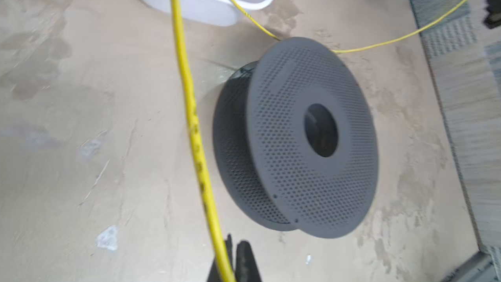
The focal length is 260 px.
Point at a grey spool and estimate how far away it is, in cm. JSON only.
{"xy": [297, 164], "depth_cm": 24.9}
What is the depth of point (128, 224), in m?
0.222
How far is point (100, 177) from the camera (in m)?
0.219
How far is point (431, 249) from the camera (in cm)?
46.8
